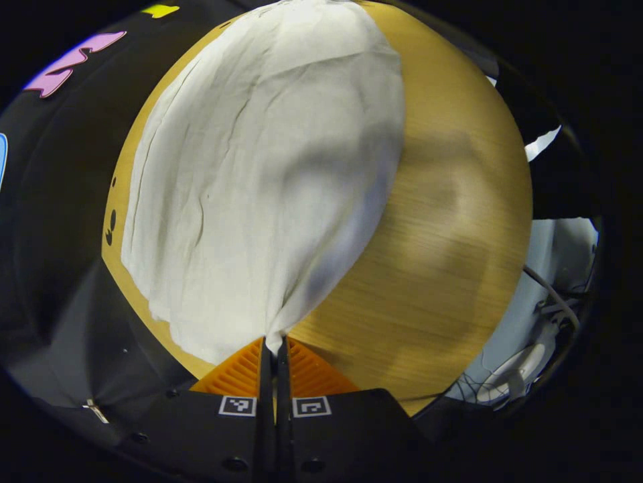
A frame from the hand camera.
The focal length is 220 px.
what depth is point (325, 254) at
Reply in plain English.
The camera sees point (325, 254) at a depth of 12.6 cm.
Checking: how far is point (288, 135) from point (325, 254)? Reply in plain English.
The distance from point (288, 135) to point (325, 254) is 9.7 cm.
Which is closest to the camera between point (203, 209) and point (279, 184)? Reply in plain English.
In this photo, of point (203, 209) and point (279, 184), the one closer to the camera is point (279, 184).
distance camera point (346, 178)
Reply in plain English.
Seen from the camera, point (346, 178) lies at a depth of 12.1 cm.
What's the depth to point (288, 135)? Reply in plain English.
Point (288, 135) is at a depth of 13.3 cm.
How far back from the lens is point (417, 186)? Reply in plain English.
Point (417, 186) lies at roughly 10.9 cm from the camera.
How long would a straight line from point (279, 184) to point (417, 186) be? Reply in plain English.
A string stretched from point (279, 184) to point (417, 186) would measure 8.7 cm.
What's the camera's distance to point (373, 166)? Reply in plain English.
The range from the camera to point (373, 166) is 11.7 cm.
